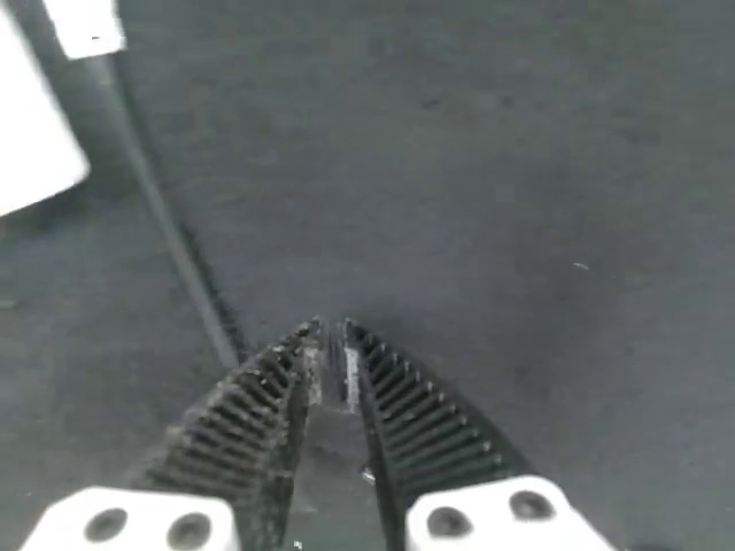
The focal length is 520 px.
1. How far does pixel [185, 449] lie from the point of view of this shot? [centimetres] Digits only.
8.8
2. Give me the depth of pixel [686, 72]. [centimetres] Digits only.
15.2
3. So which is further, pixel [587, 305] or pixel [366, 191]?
pixel [587, 305]
